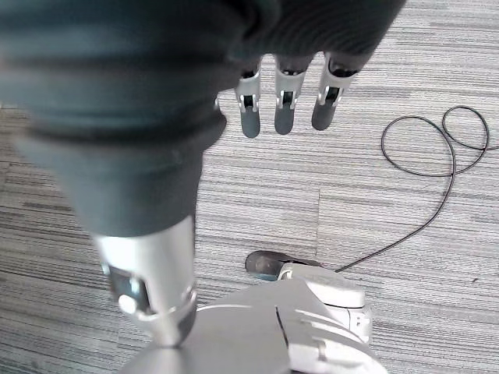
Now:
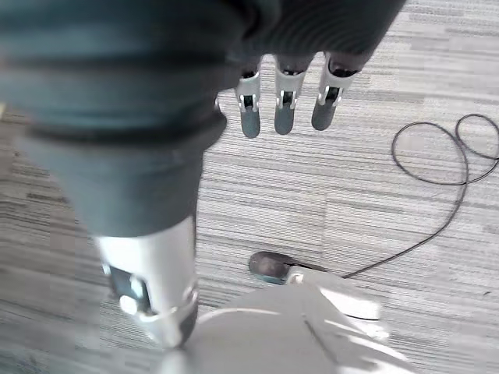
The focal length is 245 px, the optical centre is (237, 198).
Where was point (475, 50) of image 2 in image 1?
[460, 43]
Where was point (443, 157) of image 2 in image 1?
[430, 150]
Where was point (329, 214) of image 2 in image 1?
[322, 210]
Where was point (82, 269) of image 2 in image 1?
[81, 274]
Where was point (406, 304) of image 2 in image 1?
[398, 293]
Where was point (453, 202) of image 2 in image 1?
[441, 193]
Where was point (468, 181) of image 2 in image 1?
[455, 172]
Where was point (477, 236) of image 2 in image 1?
[465, 225]
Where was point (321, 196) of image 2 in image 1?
[315, 193]
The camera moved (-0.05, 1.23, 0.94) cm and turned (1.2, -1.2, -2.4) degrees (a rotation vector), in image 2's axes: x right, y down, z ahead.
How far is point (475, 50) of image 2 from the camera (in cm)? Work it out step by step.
Same point in image 1: (460, 43)
Lens distortion: small
Without the rotation = (460, 43) rotated by (-1.2, 1.2, 2.4) degrees = (473, 57)
Shift in y = 57 − 50 = 7 px, too small to triangulate
Depth by eye ≈ 59.2 cm
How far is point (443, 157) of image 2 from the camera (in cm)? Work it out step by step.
Same point in image 1: (430, 150)
Lens distortion: small
Without the rotation = (430, 150) rotated by (-1.2, 1.2, 2.4) degrees = (440, 163)
Shift in y = 163 − 157 = 6 px, too small to triangulate
Depth by eye ≈ 56.6 cm
